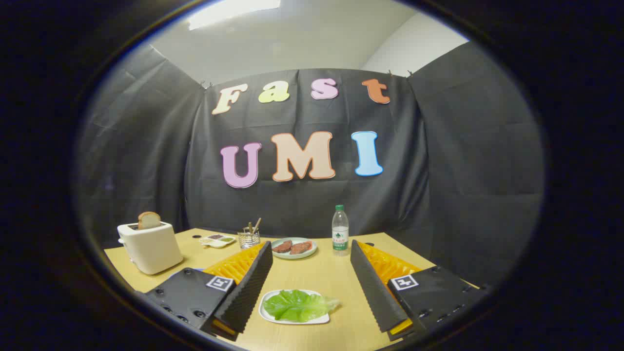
### In this picture, how far from the camera is the spot at 316,231?
91.5 cm

### closer to camera: the spot at 334,234 or the spot at 316,195?
the spot at 334,234

### Tell me how far into the scene the spot at 231,146 sits, measured from the camera.
96.6 cm

### Estimate how far from the lens the spot at 241,215 is.
93.3 cm

### Give me the range from the camera to the spot at 277,126.
96.1 cm

### how far away is the spot at 403,99 from the camera in this shot
90.4 cm

### Distance, the spot at 231,146 to the spot at 316,231?
84.9 cm

### Q: distance between the spot at 277,126 and the spot at 334,234?
81.3 cm

